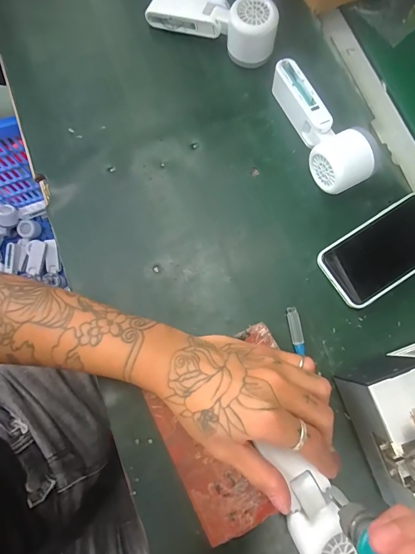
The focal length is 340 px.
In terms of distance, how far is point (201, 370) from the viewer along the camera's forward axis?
26.0 cm

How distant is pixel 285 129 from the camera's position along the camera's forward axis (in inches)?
16.02

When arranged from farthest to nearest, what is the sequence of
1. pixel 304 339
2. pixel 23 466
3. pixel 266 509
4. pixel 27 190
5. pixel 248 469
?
pixel 27 190
pixel 23 466
pixel 304 339
pixel 266 509
pixel 248 469

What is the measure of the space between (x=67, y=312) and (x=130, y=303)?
7.7 cm

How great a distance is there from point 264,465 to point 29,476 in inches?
12.04

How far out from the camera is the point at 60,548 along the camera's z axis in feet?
1.281

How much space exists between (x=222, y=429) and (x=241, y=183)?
0.882 ft

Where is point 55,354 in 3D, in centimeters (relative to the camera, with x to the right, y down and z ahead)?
(-12.6, 6.3, 28.2)

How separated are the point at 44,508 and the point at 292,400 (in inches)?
13.52

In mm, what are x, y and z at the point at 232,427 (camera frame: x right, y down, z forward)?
(18, 106, 241)

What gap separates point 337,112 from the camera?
1.379ft

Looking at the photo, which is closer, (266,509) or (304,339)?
(266,509)

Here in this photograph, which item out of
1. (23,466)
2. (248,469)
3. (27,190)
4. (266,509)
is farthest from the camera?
(27,190)

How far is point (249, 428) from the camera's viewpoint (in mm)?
236

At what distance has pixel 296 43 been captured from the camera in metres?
0.437

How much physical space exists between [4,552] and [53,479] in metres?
0.083

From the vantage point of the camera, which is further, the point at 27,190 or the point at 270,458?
the point at 27,190

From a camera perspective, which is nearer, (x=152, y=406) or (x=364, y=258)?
(x=152, y=406)

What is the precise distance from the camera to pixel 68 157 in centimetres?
39.3

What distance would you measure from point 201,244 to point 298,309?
0.425 ft

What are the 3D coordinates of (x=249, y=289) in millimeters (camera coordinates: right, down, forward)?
(47, 14, 371)

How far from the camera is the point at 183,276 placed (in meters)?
0.372

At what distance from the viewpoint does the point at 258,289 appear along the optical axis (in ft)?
1.220
